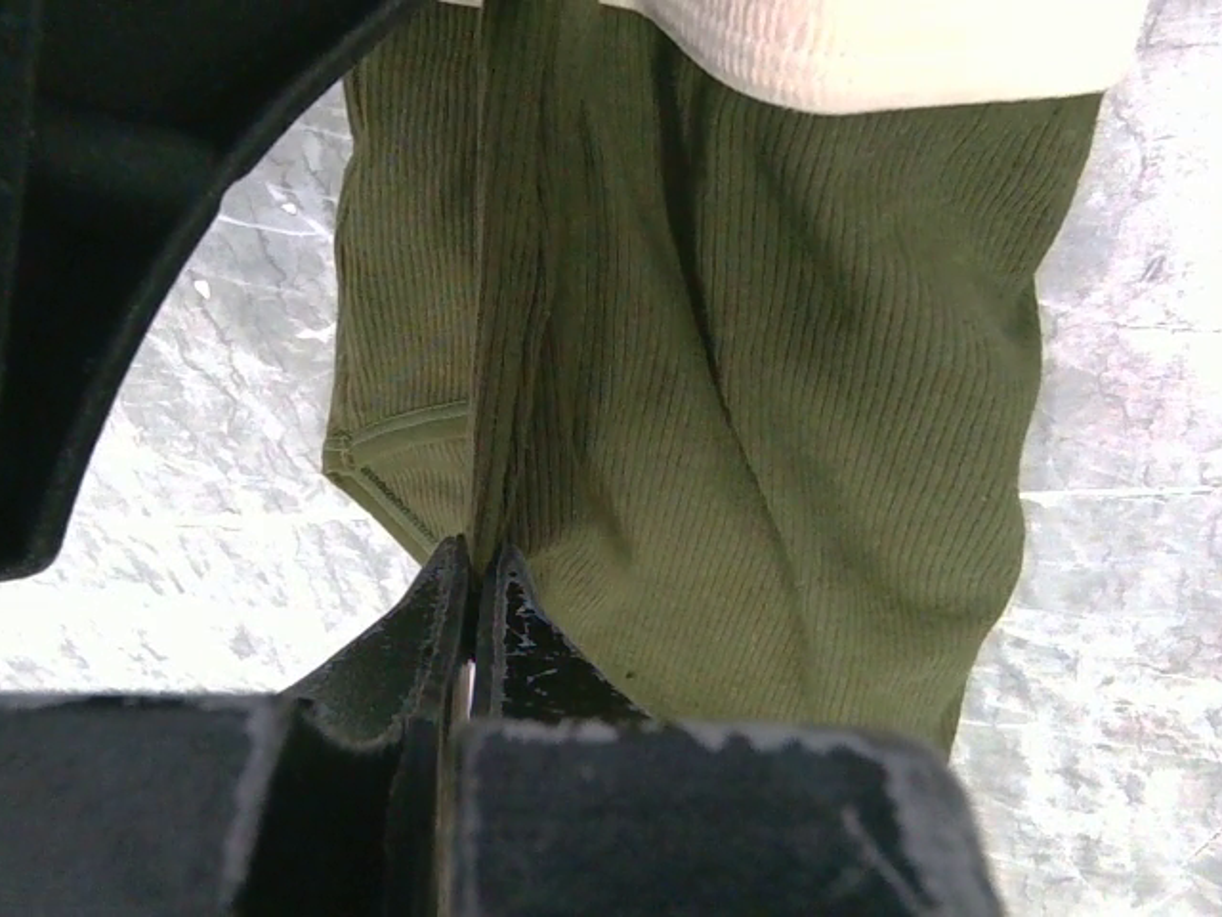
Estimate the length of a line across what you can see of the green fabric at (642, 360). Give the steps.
Real span ≈ 14.7 cm
Endpoints: (341, 309), (1026, 426)
Span in the image = √((1026 − 341)² + (426 − 309)²) = 695 px
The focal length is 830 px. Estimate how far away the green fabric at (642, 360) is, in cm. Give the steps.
Depth = focal length × real span ÷ span in the image = 830 × 14.7 ÷ 695 = 17.6 cm
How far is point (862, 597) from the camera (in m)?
0.17
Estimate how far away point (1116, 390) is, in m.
0.16
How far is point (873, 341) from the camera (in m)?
0.15
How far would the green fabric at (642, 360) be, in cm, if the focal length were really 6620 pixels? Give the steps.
Depth = focal length × real span ÷ span in the image = 6620 × 14.7 ÷ 695 = 140.0 cm
